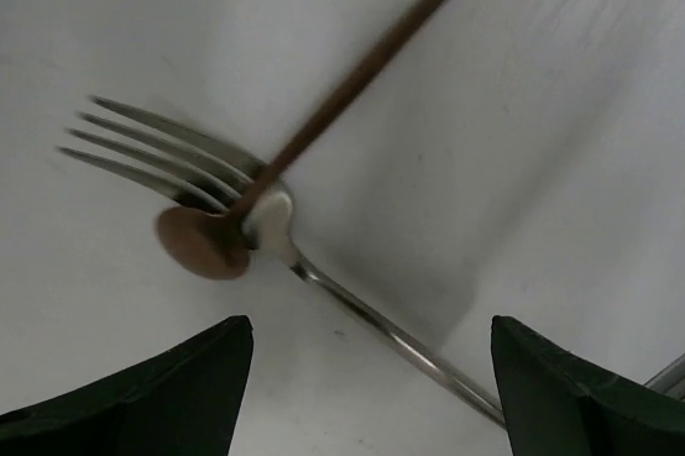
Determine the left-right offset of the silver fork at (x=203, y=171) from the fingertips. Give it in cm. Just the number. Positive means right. -4.4
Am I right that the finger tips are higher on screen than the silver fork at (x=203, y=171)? no
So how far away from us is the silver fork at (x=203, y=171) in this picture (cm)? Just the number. 13.1
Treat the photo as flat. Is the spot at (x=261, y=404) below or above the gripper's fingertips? below
